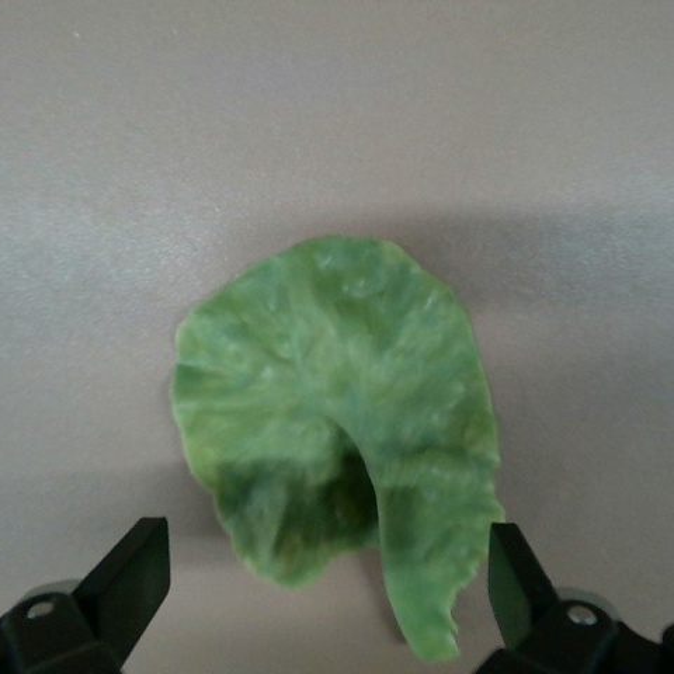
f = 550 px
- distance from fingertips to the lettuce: 3.7 centimetres
